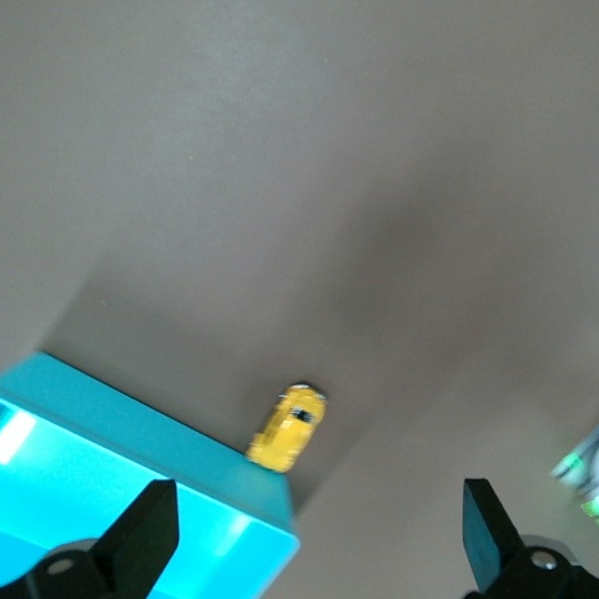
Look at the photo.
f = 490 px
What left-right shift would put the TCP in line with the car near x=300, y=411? For the car near x=300, y=411: 1.8 inches to the left.
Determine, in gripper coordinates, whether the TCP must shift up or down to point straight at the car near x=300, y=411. For pointing at the car near x=300, y=411, the required vertical shift in gripper coordinates is down.
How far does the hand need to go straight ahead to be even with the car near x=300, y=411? Close to 13.2 inches.
